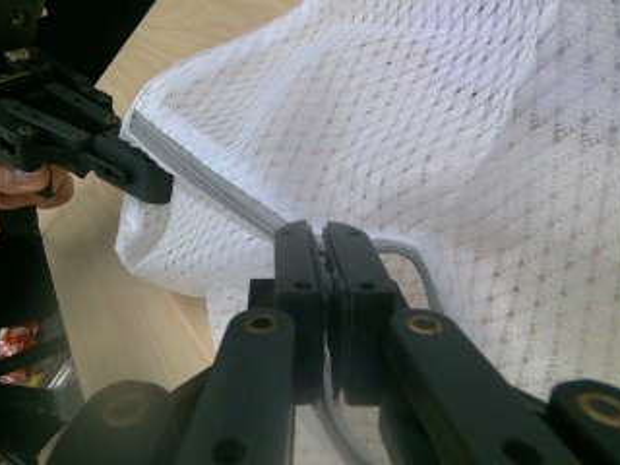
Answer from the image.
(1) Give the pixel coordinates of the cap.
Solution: No cap in this image
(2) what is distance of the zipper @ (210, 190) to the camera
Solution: Approx. 159 millimetres
